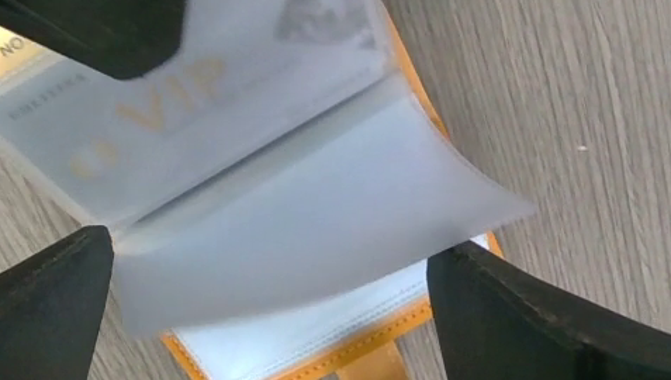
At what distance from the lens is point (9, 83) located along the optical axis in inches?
4.55

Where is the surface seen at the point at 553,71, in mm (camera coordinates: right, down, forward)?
(65, -36, 188)

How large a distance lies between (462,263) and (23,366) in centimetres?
8.3

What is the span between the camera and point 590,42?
0.188 m

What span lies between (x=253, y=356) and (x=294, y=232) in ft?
0.154

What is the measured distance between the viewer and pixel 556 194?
20.2cm

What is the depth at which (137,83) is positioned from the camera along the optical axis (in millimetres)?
123

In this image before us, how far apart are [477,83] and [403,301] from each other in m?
0.067

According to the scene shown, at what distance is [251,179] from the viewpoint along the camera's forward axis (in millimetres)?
144

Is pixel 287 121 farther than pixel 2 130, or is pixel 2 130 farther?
pixel 287 121

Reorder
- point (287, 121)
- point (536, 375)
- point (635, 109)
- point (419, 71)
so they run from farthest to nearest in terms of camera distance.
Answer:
point (635, 109) > point (419, 71) > point (287, 121) > point (536, 375)

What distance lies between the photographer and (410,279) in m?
0.175

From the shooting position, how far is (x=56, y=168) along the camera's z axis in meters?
0.129

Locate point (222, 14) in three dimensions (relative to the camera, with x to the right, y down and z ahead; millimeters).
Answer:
(-23, -36, 121)

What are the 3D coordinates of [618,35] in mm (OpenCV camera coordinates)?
(84, -46, 189)

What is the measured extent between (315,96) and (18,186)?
0.088 m

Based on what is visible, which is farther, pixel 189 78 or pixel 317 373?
pixel 317 373

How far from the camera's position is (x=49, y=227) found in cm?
16.7

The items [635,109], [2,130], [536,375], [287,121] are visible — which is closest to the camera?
[536,375]

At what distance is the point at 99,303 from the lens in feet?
0.451

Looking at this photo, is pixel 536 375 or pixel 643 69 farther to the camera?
pixel 643 69

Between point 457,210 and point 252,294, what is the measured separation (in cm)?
5.7

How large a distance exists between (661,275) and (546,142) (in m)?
0.071
